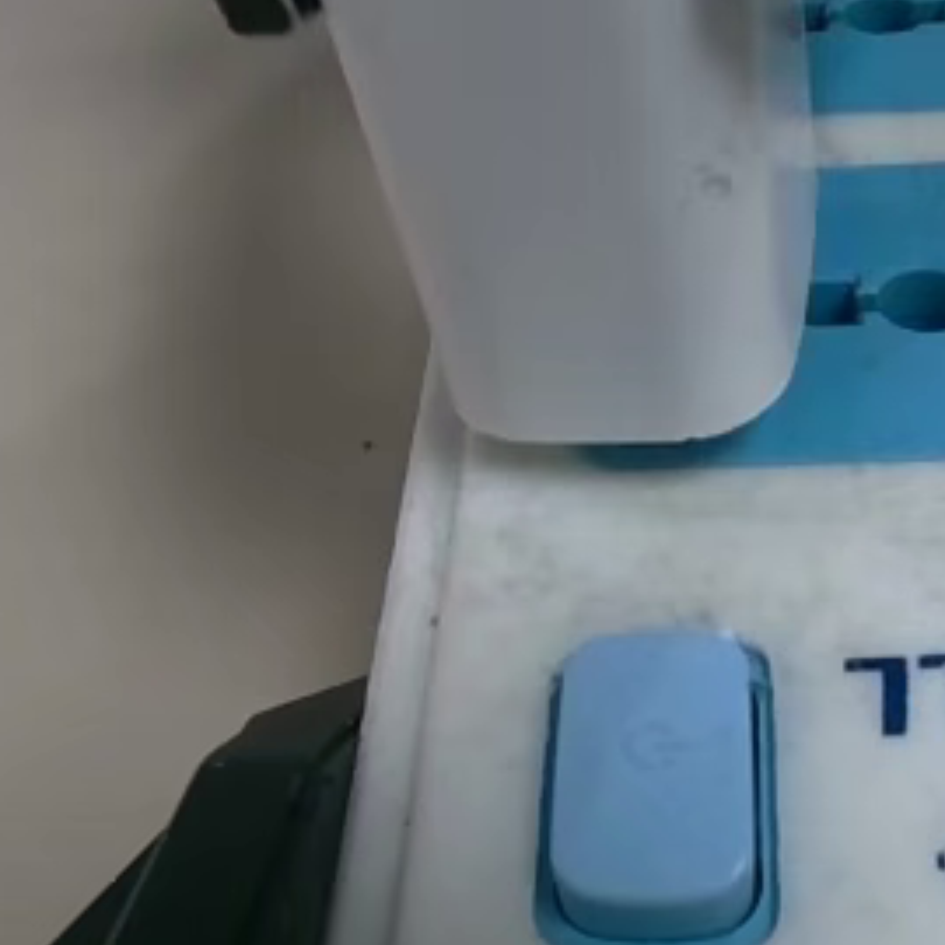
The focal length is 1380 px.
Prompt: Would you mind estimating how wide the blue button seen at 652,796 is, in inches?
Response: Around 0.5 inches, I'd say.

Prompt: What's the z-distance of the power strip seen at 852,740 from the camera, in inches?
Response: Somewhere near 3.1 inches.

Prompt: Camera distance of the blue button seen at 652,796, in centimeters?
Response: Maybe 7.3 centimeters.

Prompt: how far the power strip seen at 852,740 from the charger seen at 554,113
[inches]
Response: 1.5 inches

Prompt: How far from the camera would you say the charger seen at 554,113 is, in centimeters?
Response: I'd estimate 6.8 centimeters.

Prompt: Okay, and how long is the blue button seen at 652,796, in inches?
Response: I make the blue button seen at 652,796 about 0.7 inches.

